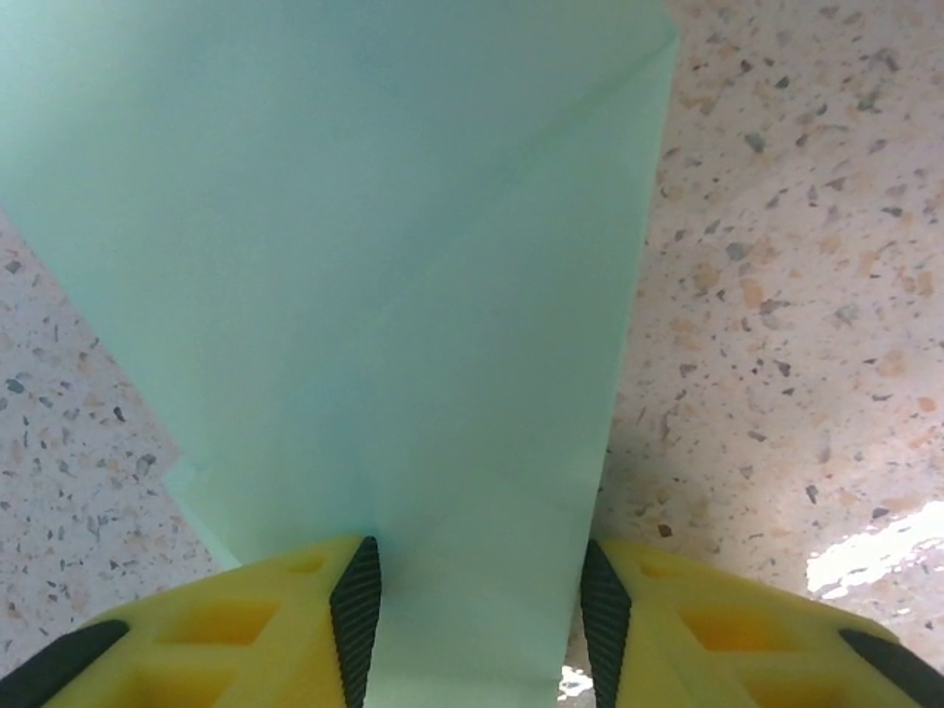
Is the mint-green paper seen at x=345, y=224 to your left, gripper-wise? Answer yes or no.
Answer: yes
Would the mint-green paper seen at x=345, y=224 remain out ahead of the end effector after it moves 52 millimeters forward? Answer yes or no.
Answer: no
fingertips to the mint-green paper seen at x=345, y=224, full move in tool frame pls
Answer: 24 millimeters to the left, 47 millimeters up and 31 millimeters forward
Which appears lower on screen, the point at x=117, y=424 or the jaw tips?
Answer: the jaw tips
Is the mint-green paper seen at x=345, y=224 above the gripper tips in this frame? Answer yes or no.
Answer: yes
